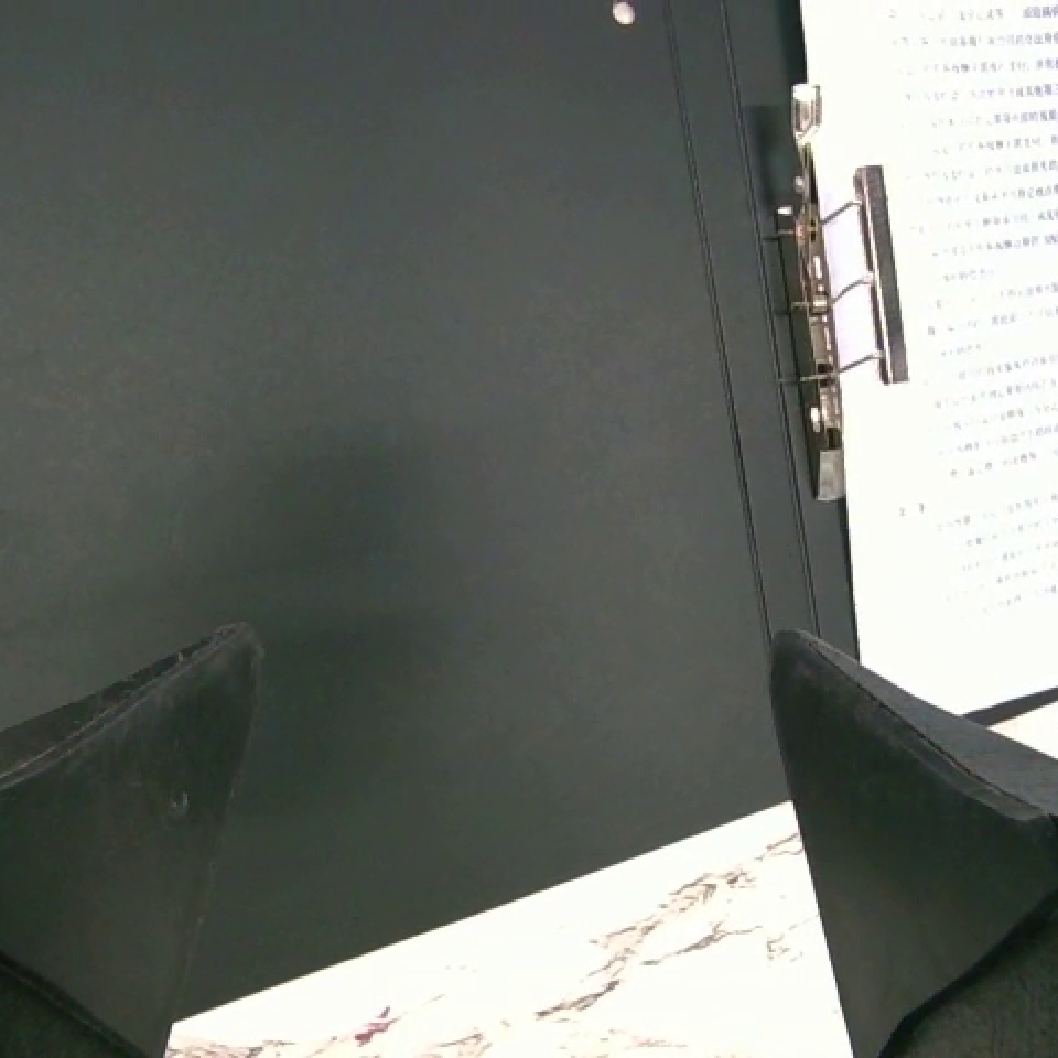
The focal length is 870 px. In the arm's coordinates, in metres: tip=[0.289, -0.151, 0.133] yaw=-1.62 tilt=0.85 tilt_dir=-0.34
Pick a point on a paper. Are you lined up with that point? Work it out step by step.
Paper: pixel (1052, 486)
Spot straight below the gripper: (406, 576)
Gap right in the picture ≈ 0.249 m
Gap up in the picture ≈ 0.026 m
Picture right, in the arm's axes = (cos(yaw), sin(yaw)) = (cos(-1.62), sin(-1.62)) = (-0.049, -0.999)
Picture up, in the arm's axes = (-sin(yaw), cos(yaw)) = (0.999, -0.049)
Move = gap right × picture right + gap up × picture up = 0.249 × (-0.049, -0.999) + 0.026 × (0.999, -0.049) = (0.014, -0.250) m
Target = tip + move = (0.289, -0.151) + (0.014, -0.250) = (0.303, -0.401) m
Length of the move = √(0.014² + (-0.250)²) = 0.250 m
Lined up (within 0.02 m)? 0.250 ≥ 0.02, so no
